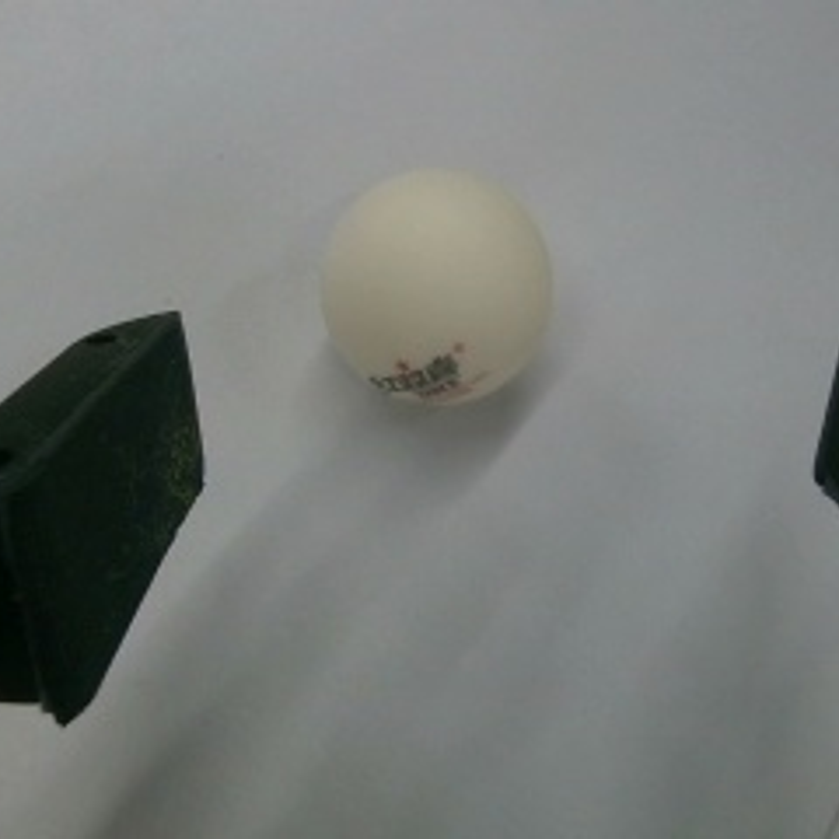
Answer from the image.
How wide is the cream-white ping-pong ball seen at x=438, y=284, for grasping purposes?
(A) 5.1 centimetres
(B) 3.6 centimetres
B
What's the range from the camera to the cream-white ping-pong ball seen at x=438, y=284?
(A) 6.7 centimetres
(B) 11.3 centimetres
B
